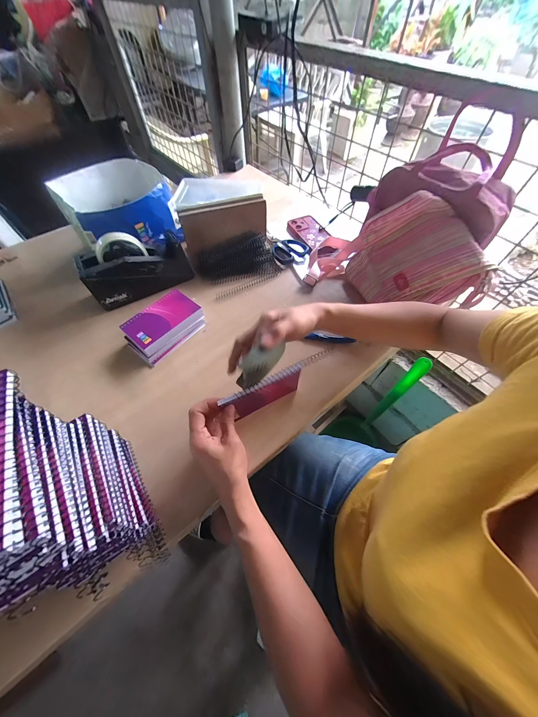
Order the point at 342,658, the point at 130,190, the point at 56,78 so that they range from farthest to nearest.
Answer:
1. the point at 56,78
2. the point at 130,190
3. the point at 342,658

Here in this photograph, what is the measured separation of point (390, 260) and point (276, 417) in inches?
14.45

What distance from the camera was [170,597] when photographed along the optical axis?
0.957 metres

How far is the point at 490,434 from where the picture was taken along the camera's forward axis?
0.189m

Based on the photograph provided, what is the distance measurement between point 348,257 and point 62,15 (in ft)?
7.297

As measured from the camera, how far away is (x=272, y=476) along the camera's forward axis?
537 mm

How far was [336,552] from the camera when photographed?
38.2 cm

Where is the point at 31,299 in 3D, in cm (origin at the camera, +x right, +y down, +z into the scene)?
(-53.8, -13.5, 55.4)

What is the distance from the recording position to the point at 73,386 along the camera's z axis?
0.432m

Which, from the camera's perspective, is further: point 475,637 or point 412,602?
point 412,602

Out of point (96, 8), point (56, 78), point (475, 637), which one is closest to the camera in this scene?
point (475, 637)

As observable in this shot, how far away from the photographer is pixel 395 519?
0.203m

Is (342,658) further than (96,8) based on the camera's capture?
No

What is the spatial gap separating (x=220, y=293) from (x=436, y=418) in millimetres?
873

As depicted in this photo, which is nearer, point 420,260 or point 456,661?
point 456,661

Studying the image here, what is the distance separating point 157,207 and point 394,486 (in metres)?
0.667

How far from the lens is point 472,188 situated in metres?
0.410

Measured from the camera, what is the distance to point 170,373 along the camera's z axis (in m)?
0.447

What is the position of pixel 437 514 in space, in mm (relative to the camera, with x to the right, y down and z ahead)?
(126, 117, 183)

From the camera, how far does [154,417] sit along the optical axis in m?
0.404

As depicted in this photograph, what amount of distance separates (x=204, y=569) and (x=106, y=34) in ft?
8.410

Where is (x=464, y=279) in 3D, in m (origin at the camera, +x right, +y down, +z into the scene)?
(0.333, -0.135, 0.417)

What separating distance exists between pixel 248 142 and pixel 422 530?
1.233 m
